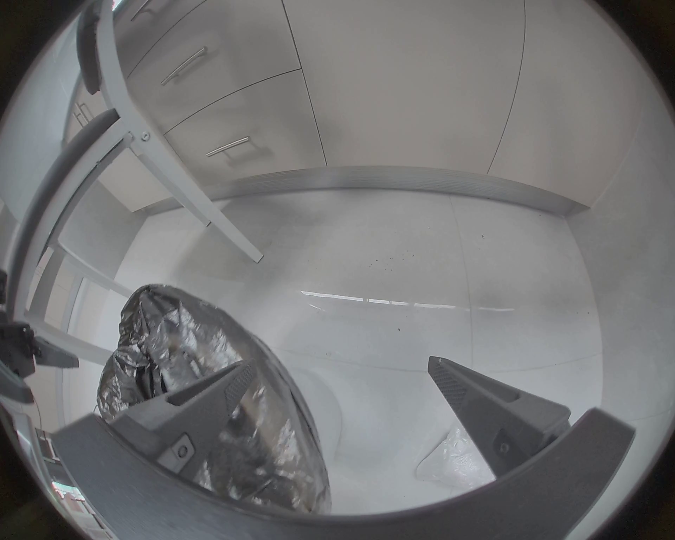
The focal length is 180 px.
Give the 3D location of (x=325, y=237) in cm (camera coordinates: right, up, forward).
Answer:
(-2.9, 8.0, 44.4)

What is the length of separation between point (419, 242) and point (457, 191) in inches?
8.73

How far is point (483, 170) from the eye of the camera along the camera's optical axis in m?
0.30

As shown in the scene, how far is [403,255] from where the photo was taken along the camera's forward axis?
38.5 centimetres

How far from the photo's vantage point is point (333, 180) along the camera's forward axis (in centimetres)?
49.8

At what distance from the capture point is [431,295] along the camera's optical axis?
1.097ft

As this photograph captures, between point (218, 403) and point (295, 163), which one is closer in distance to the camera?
point (218, 403)

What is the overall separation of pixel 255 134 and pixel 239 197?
32.8cm

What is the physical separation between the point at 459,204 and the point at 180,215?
109.9cm

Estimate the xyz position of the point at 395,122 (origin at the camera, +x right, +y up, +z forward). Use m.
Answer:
(0.110, 0.279, 0.276)

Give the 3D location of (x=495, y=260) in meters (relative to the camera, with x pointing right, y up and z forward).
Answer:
(0.363, 0.023, 0.336)

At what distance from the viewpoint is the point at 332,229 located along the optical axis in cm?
45.2

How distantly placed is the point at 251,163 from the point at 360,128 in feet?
0.96

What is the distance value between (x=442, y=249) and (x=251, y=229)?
1.710ft

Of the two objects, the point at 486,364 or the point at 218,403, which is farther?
the point at 486,364

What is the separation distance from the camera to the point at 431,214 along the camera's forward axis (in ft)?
1.39

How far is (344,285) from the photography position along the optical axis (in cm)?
37.7

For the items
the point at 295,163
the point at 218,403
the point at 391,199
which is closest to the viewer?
the point at 218,403

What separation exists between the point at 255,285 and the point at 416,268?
1.217 ft

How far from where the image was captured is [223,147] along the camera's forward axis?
346 millimetres

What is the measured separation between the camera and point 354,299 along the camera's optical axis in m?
0.36

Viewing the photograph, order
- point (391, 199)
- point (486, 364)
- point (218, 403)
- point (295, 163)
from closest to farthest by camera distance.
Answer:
point (218, 403)
point (486, 364)
point (295, 163)
point (391, 199)

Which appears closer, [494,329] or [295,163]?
[494,329]
